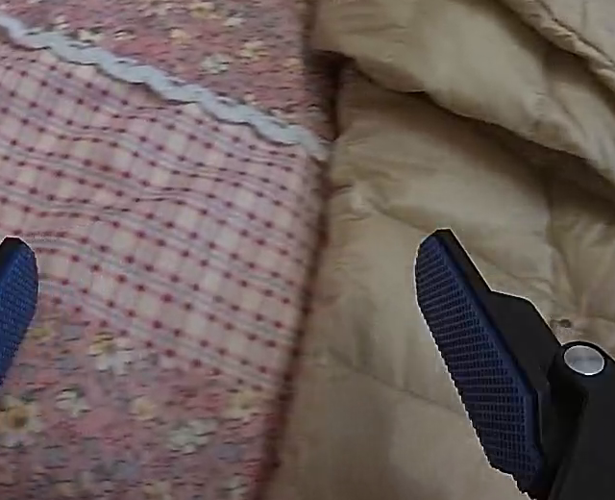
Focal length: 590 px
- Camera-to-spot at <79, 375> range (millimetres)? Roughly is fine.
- The camera depth at the spot at <79, 375> is 130 mm.
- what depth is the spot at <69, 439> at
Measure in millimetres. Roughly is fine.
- In this image, the depth of the spot at <69, 439> is roughly 125 mm.
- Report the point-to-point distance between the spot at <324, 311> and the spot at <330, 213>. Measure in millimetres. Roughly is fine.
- The direct distance between the spot at <324, 311> and the spot at <330, 213> works out to 31 mm.
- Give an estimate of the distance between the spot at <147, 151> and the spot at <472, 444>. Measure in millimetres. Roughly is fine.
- The spot at <147, 151> and the spot at <472, 444> sit about 120 mm from each other.
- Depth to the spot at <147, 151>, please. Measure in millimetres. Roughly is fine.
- Measured from the camera, the spot at <147, 151> is 160 mm away.
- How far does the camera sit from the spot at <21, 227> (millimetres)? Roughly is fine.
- The camera sees the spot at <21, 227> at a depth of 144 mm.
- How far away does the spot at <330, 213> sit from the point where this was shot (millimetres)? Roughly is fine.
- The spot at <330, 213> is at a depth of 166 mm.
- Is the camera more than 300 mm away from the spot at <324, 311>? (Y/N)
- N
